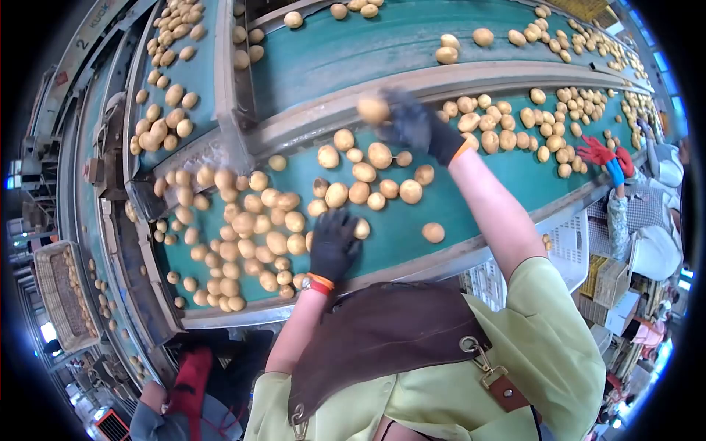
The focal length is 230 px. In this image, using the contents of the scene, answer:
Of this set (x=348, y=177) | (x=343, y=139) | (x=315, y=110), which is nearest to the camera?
(x=315, y=110)

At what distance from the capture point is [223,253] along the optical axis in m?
0.588

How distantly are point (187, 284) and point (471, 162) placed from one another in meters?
0.910

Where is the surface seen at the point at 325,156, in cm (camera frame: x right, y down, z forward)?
(-6.7, -14.3, 54.0)

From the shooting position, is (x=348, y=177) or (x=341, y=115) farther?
(x=348, y=177)

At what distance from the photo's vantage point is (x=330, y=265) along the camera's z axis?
49.2 centimetres

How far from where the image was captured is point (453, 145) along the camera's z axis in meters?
0.375

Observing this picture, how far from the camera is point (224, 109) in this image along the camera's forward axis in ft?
1.311

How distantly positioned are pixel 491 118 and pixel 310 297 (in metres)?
0.646

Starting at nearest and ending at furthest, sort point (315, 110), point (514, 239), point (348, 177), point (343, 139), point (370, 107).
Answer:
1. point (514, 239)
2. point (370, 107)
3. point (315, 110)
4. point (343, 139)
5. point (348, 177)

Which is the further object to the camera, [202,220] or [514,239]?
[202,220]

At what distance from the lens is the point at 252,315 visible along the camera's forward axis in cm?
58.4

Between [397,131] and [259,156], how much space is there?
0.363m

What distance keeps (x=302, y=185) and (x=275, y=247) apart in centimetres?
18.3

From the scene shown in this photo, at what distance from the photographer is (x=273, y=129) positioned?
493 mm

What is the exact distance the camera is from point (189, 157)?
53.1 centimetres

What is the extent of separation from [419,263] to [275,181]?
1.496ft

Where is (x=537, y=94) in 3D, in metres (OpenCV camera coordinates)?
(0.593, -0.385, 0.466)

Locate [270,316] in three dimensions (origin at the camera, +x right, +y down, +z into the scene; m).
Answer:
(-0.240, 0.297, 0.579)

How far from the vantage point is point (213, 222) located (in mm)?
634

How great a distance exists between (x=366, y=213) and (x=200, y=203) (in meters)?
0.522

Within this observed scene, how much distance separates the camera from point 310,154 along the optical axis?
0.587 meters

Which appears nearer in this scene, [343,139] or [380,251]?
[343,139]
